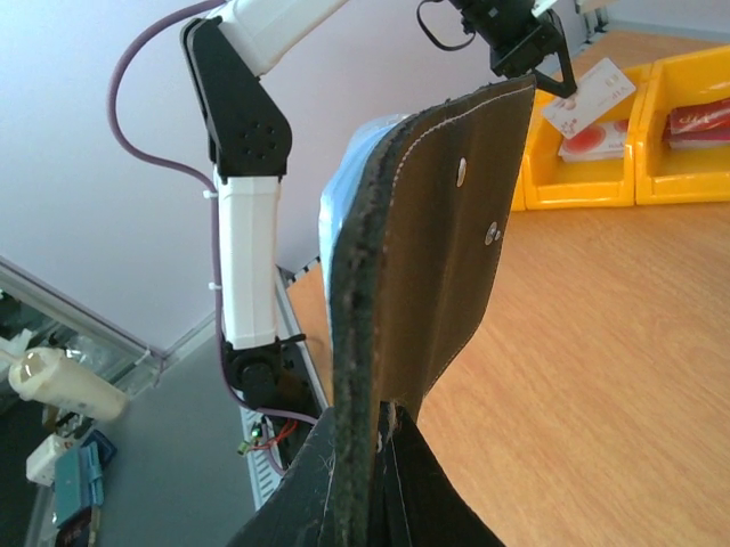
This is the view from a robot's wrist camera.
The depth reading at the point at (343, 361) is 7 centimetres.
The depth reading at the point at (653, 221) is 48 centimetres.
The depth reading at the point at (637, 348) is 42 centimetres.
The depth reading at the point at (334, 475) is 6 centimetres.
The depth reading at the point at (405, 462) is 7 centimetres.
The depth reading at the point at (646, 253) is 47 centimetres.
